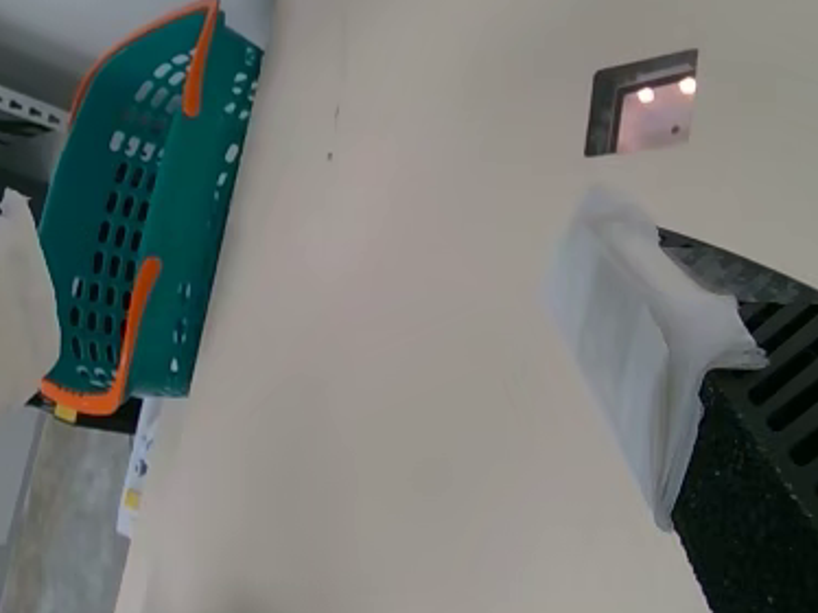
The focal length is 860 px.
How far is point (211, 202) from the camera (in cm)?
73.9
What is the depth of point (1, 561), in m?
2.64
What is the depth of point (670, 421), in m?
0.09
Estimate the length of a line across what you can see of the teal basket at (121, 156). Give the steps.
Real size ≈ 38.9 cm
Edge pixels: (90, 414), (181, 8)
Size in pixels = √((181 - 90)² + (414 - 8)²) = 416 px
